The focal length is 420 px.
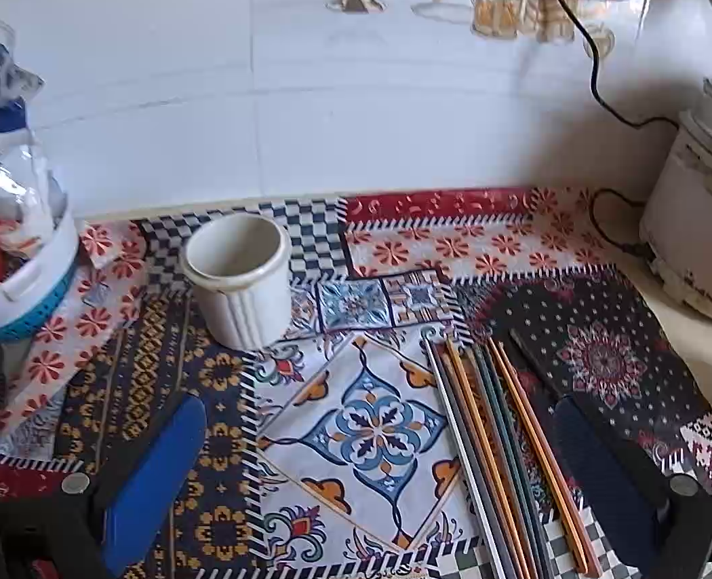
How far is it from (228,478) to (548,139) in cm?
49.9

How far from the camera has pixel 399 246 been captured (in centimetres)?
47.7

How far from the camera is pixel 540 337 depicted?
0.39 m

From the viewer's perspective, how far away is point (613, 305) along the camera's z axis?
1.395 feet

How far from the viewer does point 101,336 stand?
35.7 centimetres

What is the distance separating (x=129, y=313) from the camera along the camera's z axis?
0.39m

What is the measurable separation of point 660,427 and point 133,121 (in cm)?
61.8

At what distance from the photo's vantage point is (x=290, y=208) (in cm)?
46.0

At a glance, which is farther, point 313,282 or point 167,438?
point 313,282

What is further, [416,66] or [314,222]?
[314,222]

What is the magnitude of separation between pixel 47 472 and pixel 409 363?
0.35 meters

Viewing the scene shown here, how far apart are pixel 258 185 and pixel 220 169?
0.05 metres

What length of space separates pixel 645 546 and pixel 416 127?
1.425 ft

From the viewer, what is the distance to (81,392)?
1.050 ft

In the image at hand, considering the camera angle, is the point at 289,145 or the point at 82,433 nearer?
the point at 82,433

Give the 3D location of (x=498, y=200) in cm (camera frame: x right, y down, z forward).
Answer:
(18.0, -11.2, 49.7)

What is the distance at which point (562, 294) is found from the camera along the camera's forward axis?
17.09 inches

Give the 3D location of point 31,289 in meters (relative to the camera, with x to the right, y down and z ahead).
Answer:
(-0.301, 0.003, 0.300)

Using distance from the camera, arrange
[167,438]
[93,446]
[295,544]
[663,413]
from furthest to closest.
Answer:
[663,413]
[93,446]
[295,544]
[167,438]

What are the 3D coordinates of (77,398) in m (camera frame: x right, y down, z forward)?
(-0.260, 0.102, 0.316)

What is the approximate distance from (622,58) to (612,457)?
0.51 m

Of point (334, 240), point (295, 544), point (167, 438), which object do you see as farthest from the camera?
point (334, 240)

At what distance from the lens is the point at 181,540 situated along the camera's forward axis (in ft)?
0.81
